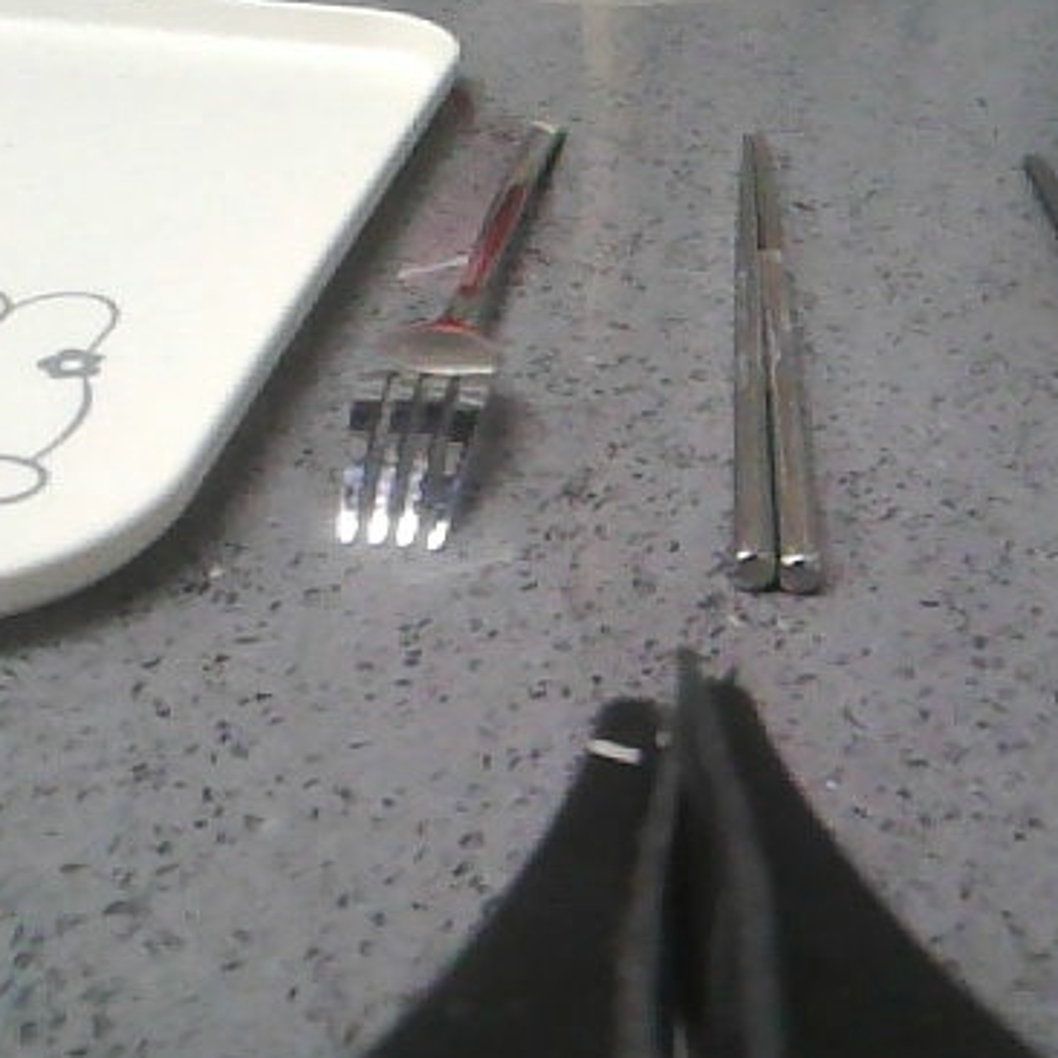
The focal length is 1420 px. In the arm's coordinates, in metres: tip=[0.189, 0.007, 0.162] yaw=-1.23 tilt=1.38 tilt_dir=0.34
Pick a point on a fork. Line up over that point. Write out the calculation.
Fork: at (440, 348)
Going straight down, the gripper lands: below the picture
Offset right in the picture ~ -0.042 m
Offset up in the picture ~ 0.141 m
Picture right, in the arm's axes = (cos(yaw), sin(yaw)) = (cos(-1.23), sin(-1.23)) = (0.334, -0.942)
Picture up, in the arm's axes = (-sin(yaw), cos(yaw)) = (0.942, 0.334)
Move = offset right * picture right + offset up * picture up = -0.042 * (0.334, -0.942) + 0.141 * (0.942, 0.334) = (0.119, 0.087) m
Goal = tip + move = (0.189, 0.007) + (0.119, 0.087) = (0.308, 0.094) m
Distance to move = sqrt(0.119**2 + 0.087**2) = 0.147 m
Lined up before moving (within 0.02 m)? 0.147 >= 0.02, so no
